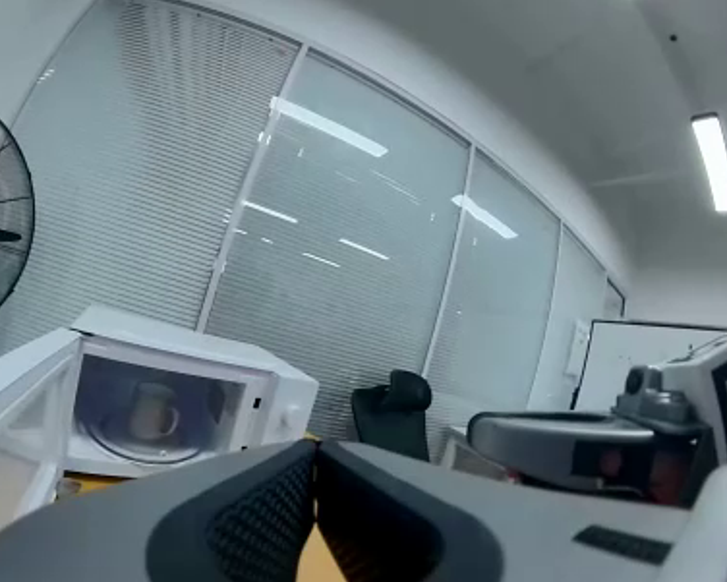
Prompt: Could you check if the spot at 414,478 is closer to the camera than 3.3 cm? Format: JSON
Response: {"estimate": false}

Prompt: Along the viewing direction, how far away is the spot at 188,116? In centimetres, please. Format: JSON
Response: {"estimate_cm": 95.8}

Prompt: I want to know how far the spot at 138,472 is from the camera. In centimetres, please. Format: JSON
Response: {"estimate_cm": 34.5}

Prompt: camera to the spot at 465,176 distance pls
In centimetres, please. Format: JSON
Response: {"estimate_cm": 168.5}

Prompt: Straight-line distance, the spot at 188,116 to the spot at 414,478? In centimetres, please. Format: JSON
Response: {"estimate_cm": 137.3}

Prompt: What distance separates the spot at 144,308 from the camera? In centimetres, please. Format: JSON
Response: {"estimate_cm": 88.8}

